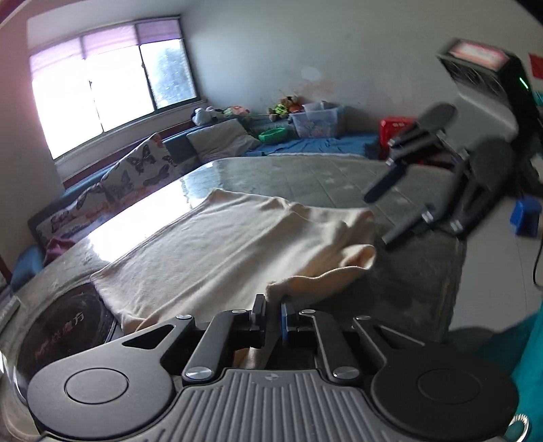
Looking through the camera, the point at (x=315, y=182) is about 42.0 cm away.
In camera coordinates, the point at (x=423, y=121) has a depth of 20.6 cm.
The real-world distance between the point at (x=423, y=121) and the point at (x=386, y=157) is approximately 162.6 cm.
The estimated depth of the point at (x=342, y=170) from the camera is 44.2 cm.
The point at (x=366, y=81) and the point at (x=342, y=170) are 175.5 cm apart.
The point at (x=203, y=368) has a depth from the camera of 6.2 cm.
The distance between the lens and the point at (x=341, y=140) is 176.4 cm.
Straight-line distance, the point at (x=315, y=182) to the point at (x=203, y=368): 39.3 cm.
